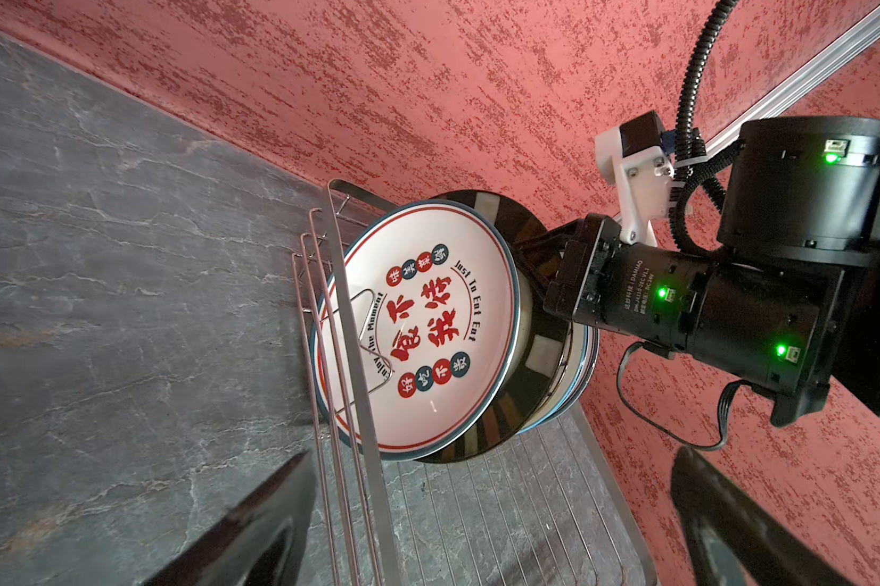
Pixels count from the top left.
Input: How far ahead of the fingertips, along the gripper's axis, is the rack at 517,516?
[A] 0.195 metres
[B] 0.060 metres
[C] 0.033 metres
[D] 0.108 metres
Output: A
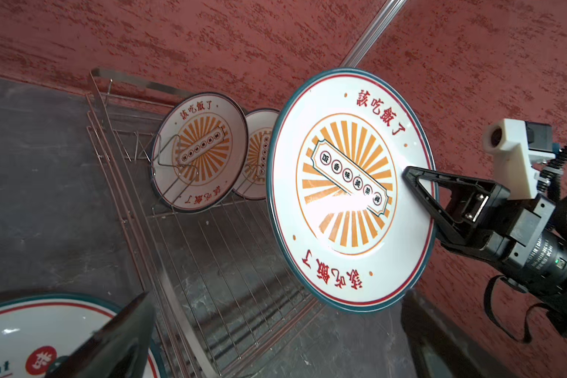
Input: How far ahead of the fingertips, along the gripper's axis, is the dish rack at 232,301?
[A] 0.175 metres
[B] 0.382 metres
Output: A
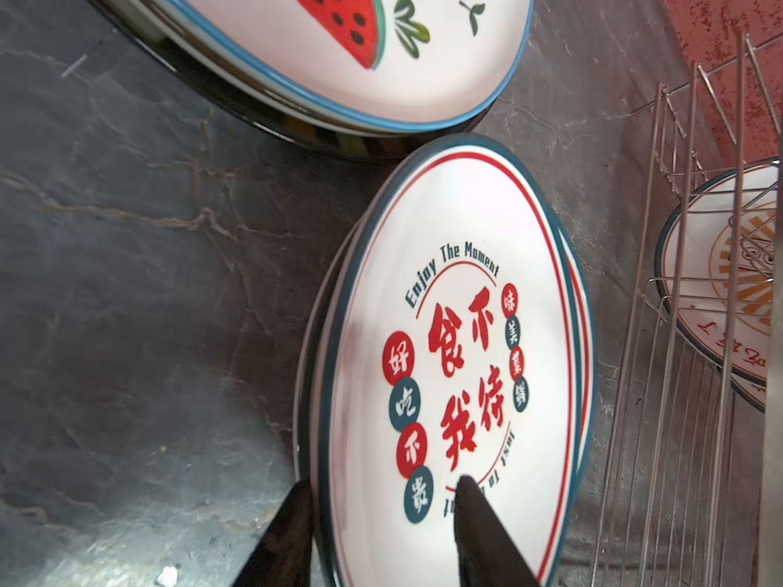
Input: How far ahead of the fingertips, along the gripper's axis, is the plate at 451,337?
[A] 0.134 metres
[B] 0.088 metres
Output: B
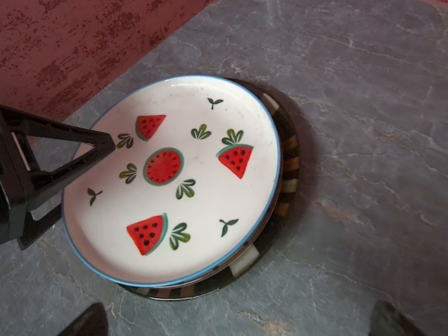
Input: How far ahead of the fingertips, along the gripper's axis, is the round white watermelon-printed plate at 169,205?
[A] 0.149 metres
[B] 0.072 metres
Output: A
